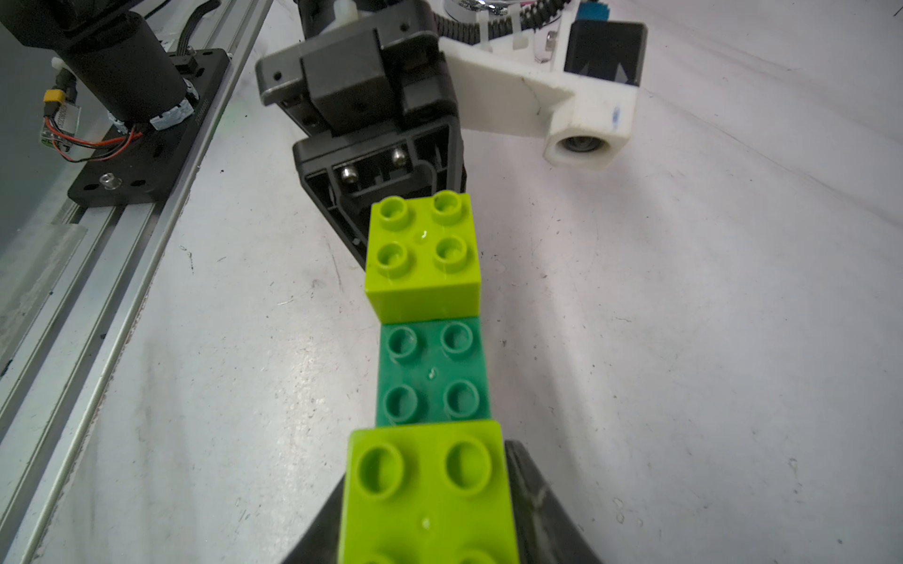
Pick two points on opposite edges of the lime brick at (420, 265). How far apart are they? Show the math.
Real size ≈ 3.4 cm
Edge pixels: (414, 198), (426, 320)
Size in the image = sqrt((426 - 414)^2 + (320 - 198)^2) = 123 px
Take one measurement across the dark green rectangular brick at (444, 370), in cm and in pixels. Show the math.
Real size ≈ 2.9 cm
Edge pixels: (379, 375), (485, 367)
Size in the image = sqrt((485 - 379)^2 + (375 - 367)^2) = 106 px
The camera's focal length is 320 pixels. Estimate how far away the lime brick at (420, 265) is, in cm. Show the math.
Depth = focal length * real size / size in the image = 320 * 3.4 / 123 = 8.8 cm
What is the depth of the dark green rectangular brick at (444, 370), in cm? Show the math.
Depth = focal length * real size / size in the image = 320 * 2.9 / 106 = 8.8 cm
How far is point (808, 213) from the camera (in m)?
0.222
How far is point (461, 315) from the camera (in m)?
0.091
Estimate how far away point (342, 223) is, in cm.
13.0
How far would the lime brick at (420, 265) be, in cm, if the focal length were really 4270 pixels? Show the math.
Depth = focal length * real size / size in the image = 4270 * 3.4 / 123 = 118.0 cm
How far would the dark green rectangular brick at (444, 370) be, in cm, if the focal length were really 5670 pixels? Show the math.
Depth = focal length * real size / size in the image = 5670 * 2.9 / 106 = 155.1 cm
